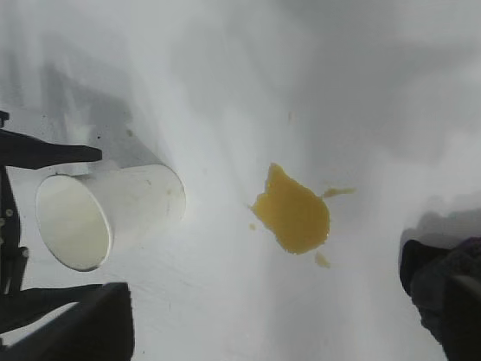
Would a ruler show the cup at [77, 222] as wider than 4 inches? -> Nope.
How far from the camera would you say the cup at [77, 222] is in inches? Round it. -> Around 12 inches.
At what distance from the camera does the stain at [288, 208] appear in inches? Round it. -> Around 11 inches.
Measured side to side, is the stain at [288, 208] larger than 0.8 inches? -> Yep.
